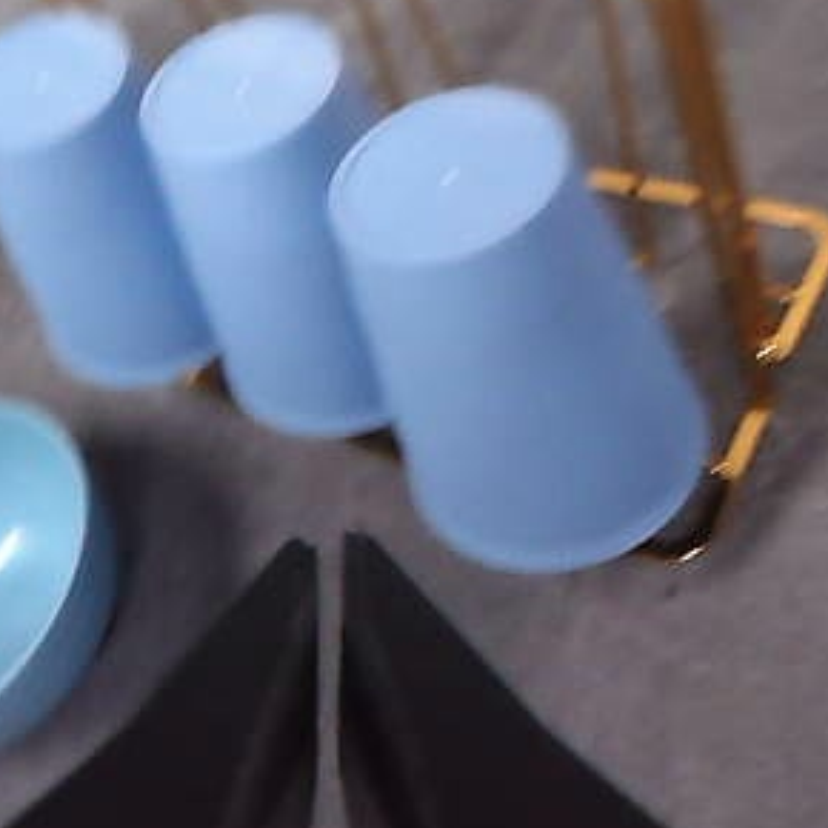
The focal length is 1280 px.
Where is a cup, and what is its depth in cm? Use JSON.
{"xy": [549, 418], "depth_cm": 30.0}
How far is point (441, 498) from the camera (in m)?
0.332
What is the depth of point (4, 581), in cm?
44.5
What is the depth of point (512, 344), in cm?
28.6
